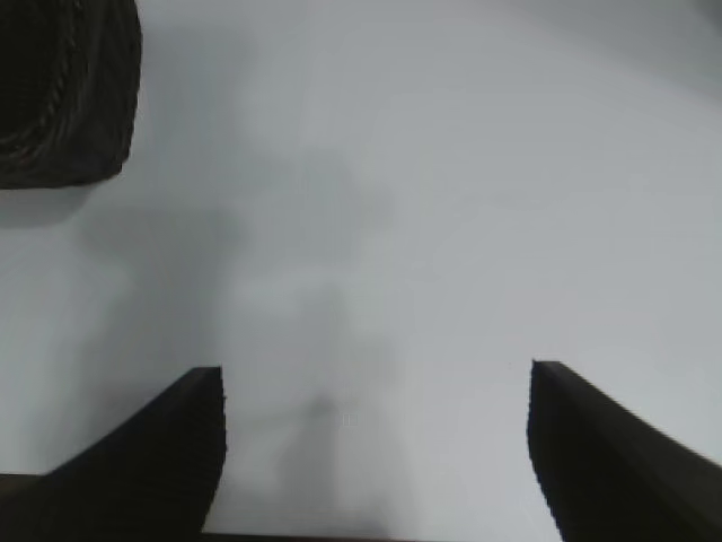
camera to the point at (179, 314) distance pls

33.0 cm

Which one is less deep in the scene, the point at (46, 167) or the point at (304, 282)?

The point at (46, 167)

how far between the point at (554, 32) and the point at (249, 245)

25.3 cm

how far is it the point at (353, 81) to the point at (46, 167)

19.4 cm

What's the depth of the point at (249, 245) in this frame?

34.6 cm

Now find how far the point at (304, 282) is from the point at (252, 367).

5.6 cm

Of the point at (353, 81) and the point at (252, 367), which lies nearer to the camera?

The point at (252, 367)

